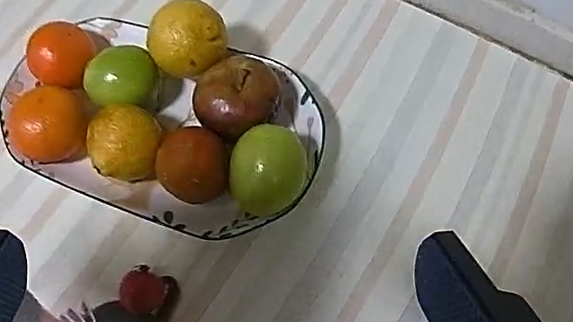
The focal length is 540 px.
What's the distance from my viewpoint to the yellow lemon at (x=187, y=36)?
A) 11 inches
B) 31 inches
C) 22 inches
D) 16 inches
D)
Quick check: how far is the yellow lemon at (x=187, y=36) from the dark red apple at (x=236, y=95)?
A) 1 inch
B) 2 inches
B)
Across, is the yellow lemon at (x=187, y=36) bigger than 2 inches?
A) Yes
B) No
A)
